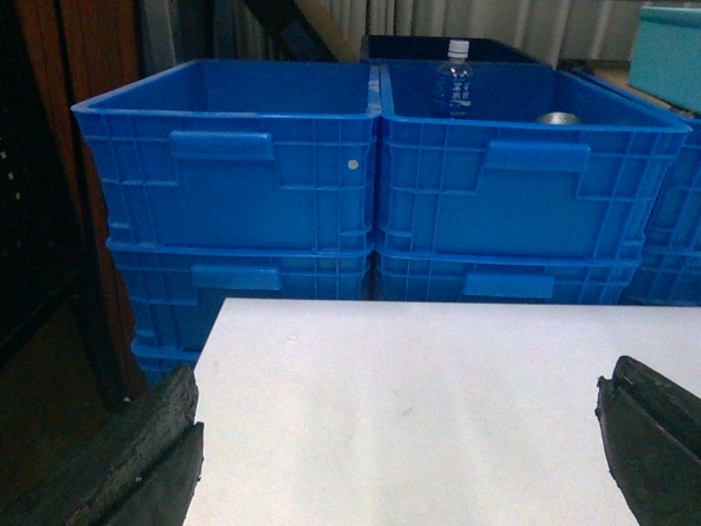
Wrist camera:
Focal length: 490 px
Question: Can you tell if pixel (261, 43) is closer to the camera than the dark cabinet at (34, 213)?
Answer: no

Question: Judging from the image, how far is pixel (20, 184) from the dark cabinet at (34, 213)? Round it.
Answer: Looks like 0.05 metres.

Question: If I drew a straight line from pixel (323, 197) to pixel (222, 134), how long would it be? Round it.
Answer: I get 0.12 metres.

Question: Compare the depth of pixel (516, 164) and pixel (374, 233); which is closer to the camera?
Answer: Looks like pixel (516, 164).

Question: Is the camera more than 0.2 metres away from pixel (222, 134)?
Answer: yes

